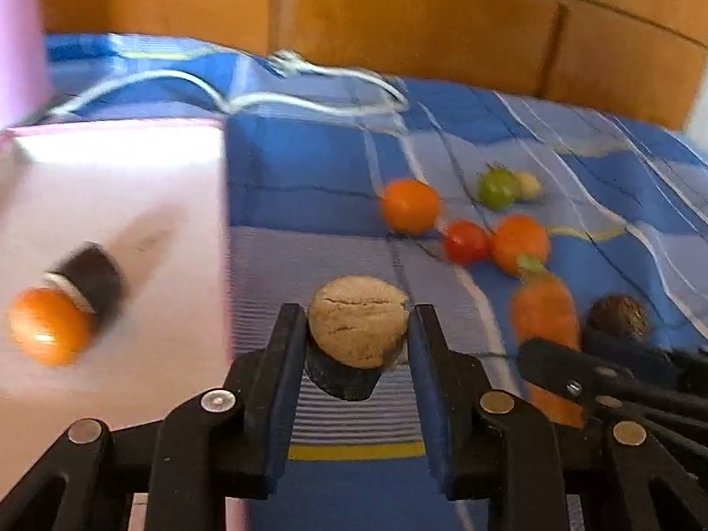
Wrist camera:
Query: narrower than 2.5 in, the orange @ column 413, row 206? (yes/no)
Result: Yes.
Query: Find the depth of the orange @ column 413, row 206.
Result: 11.1 in.
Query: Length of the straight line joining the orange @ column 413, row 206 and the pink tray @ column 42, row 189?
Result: 10.5 in.
